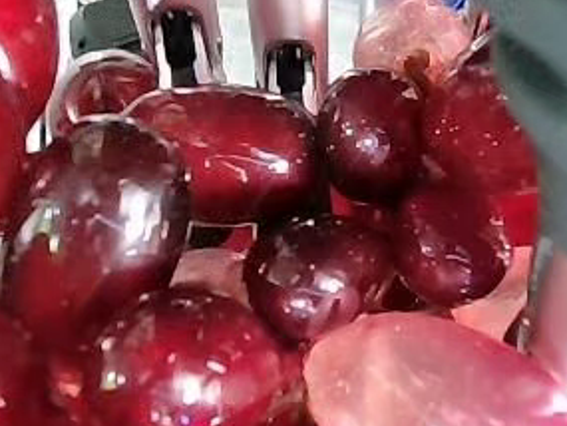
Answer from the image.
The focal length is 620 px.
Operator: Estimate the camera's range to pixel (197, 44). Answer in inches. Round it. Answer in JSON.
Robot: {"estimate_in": 5}
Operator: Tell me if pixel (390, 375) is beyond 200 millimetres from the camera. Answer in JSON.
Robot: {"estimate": false}
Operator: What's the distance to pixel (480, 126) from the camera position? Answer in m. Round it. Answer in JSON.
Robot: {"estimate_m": 0.09}
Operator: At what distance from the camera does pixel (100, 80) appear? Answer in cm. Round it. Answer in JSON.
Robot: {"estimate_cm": 12}
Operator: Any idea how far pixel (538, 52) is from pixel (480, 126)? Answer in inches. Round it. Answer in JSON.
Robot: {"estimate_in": 1}
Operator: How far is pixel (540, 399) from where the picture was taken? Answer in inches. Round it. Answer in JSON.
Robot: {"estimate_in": 3}
